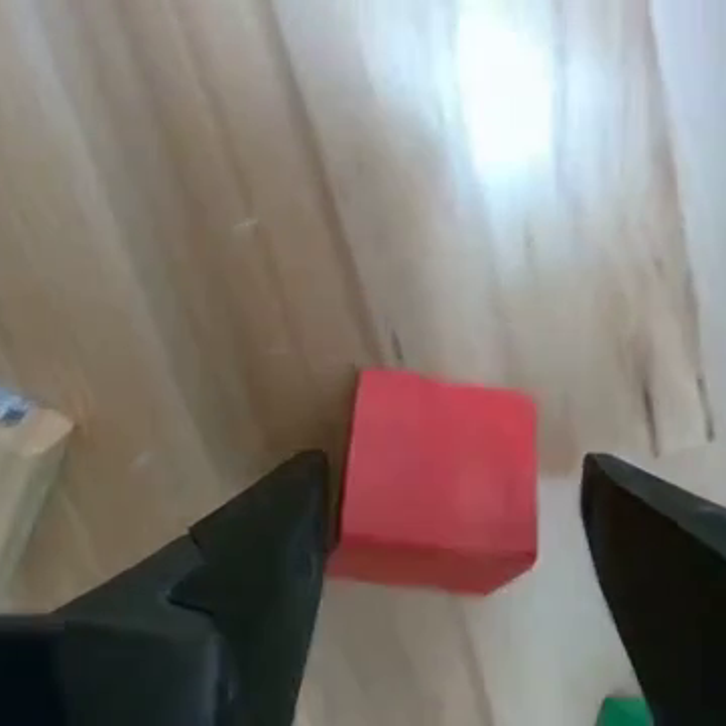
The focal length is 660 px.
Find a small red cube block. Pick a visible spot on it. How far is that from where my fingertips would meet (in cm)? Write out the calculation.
Where the fingertips would meet: pixel (459, 477), depth ≈ 10.9 cm
Small red cube block: pixel (438, 480), depth ≈ 9.9 cm
Ahead = object depth - fingertip depth = 9.9 - 10.9 = -1.0 cm
Right of the fingertips ≈ -0.4 cm
Down from the fingertips ≈ -0.1 cm
Straight-line distance = sqrt(ahead^2 + right^2 + down^2) = sqrt((-1.0)^2 + (-0.4)^2 + (-0.1)^2) = 1.1 cm
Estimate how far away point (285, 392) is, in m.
0.11
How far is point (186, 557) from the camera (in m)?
0.07
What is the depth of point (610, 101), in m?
0.10
